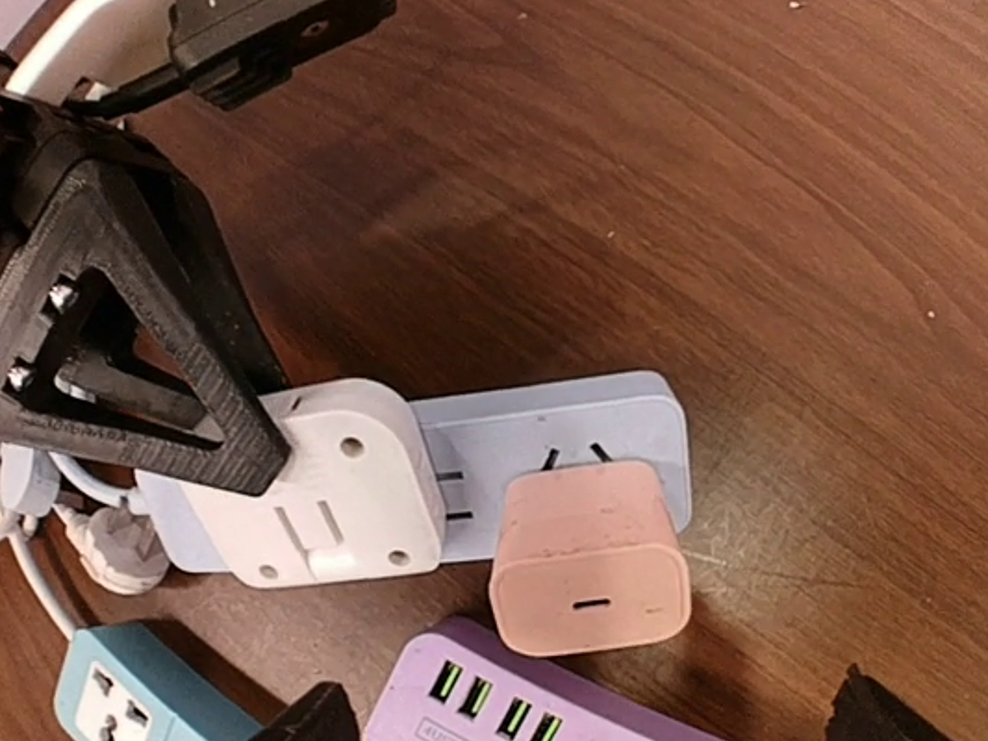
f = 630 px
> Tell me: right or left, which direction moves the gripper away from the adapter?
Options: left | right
right
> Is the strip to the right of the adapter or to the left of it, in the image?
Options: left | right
right
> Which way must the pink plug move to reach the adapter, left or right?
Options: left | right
left
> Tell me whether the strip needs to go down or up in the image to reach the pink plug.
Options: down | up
down
